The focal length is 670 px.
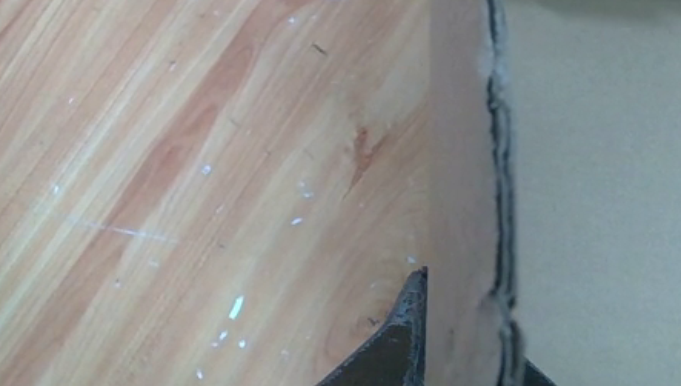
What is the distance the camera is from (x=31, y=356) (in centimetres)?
25.6

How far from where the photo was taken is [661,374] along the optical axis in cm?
21.3

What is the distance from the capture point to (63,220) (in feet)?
0.87

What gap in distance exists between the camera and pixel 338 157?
260mm

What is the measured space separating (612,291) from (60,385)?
0.20 metres

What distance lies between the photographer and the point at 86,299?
0.26 m

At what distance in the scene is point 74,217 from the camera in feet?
0.87

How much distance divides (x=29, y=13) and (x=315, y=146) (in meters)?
0.13

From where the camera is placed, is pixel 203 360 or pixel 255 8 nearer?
pixel 203 360

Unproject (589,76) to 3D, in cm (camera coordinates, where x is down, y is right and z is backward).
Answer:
(-4.5, 9.5, -24.2)

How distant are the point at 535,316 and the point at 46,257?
18.0cm

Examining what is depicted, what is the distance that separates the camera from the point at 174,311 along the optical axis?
0.25 metres

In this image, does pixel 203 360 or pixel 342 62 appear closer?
pixel 203 360

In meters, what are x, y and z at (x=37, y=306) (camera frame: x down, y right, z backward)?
(0.042, -0.108, -0.260)

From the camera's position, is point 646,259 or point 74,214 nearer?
point 646,259

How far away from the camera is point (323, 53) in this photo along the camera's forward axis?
0.27 meters

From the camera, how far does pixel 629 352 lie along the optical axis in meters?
0.21

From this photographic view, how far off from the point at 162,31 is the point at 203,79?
27 millimetres

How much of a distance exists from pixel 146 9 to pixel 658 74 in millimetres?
205

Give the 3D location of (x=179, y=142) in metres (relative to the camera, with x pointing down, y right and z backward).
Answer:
(-0.019, -0.060, -0.269)

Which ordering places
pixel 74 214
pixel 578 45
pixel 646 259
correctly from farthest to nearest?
pixel 74 214, pixel 578 45, pixel 646 259

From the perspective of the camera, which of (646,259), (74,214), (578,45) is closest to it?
(646,259)
